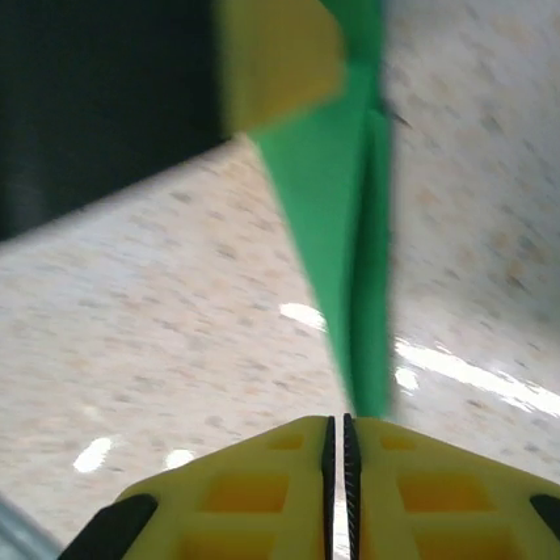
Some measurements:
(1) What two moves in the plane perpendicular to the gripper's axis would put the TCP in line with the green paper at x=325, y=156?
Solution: 0.3 centimeters left / 3.5 centimeters up
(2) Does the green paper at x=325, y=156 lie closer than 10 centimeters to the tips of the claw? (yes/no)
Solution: Yes
